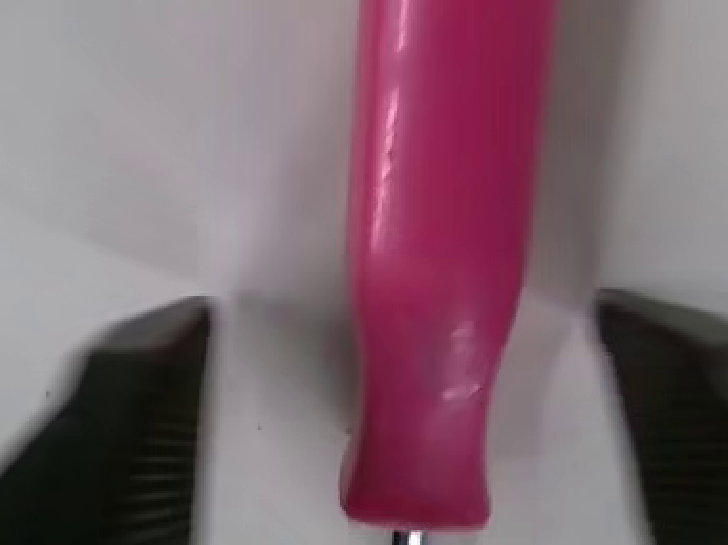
The distance from the spot at pixel (26, 28) to the pink-handled screwdriver at (454, 147) is 5cm.
The distance from the spot at pixel (643, 319) to the spot at pixel (355, 172) is 4cm.
The distance from the spot at pixel (330, 430) to the spot at pixel (78, 235) is 4cm.
The distance from the spot at pixel (332, 13) to the spot at pixel (424, 388) is 4cm.
The z-distance from the camera to the spot at pixel (78, 235) is 10cm.
